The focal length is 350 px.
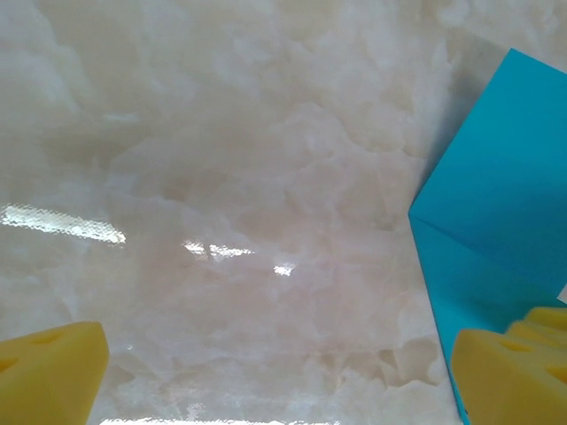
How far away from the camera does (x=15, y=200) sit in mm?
134

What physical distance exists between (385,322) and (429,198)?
0.238 feet

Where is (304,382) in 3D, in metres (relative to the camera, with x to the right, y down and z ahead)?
(0.013, 0.083, 0.172)

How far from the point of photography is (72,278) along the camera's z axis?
0.460 feet

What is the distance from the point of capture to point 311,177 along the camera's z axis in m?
0.17

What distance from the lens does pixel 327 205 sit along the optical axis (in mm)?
177

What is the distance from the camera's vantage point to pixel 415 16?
0.19 meters

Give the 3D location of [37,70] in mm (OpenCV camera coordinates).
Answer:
(-95, -58, 137)

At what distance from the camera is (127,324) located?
0.15 m

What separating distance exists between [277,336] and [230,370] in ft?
0.09

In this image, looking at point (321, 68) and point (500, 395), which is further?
point (321, 68)

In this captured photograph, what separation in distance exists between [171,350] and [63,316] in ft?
0.15

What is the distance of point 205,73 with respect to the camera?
157mm

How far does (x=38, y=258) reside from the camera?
136 millimetres

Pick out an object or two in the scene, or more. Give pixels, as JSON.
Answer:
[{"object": "paper", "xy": [496, 222]}]

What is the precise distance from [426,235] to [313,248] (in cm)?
6.9

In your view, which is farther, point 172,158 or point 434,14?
point 434,14

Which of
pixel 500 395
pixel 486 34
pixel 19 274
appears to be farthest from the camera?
pixel 486 34
